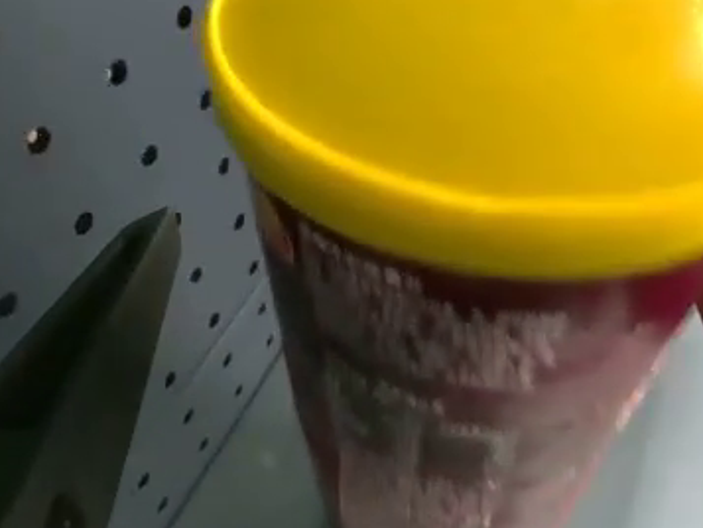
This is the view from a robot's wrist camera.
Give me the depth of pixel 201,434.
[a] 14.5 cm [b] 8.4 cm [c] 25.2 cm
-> c
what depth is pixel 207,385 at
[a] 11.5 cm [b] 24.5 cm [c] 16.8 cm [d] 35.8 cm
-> b
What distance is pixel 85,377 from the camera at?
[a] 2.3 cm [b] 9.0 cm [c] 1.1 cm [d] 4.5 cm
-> b
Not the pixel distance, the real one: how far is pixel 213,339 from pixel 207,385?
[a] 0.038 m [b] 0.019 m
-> b
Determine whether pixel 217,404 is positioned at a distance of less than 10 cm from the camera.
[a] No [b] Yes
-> a
